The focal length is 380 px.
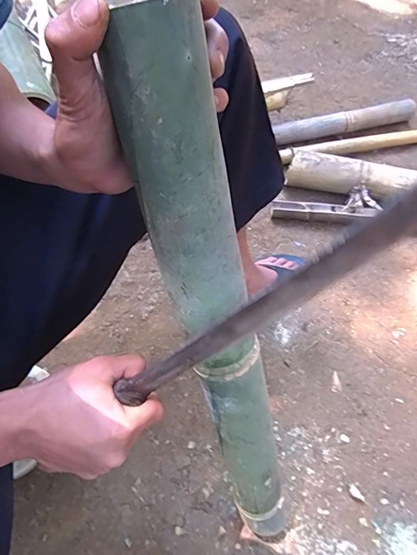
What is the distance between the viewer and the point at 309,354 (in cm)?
73.4

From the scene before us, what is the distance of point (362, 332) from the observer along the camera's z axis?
2.544 ft

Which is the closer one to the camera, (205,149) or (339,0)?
(205,149)

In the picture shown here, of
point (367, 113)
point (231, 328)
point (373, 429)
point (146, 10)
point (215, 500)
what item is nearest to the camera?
point (146, 10)

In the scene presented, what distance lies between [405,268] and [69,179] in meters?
0.82

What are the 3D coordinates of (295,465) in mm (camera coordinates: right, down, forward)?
(142, 309, 633)

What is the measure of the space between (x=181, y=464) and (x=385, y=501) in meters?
0.33

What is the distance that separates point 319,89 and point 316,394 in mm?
1060

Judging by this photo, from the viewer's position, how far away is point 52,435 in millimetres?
297

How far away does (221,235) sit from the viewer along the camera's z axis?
267 millimetres

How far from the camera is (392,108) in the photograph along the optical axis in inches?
46.20

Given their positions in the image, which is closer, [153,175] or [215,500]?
[153,175]

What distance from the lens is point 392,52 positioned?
1463 mm

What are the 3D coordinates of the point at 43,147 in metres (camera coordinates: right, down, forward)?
(-0.116, -0.092, 0.270)

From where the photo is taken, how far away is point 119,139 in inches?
9.33

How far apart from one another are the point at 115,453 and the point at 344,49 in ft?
5.39

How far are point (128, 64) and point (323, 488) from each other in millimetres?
651

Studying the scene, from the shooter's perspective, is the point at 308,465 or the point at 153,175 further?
the point at 308,465

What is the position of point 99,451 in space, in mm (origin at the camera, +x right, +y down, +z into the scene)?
(-85, 134, 297)

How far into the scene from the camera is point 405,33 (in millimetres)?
1521

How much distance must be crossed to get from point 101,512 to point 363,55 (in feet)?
5.42

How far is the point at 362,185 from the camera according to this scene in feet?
3.02

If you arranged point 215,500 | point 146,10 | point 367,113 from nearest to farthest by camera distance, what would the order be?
point 146,10, point 215,500, point 367,113
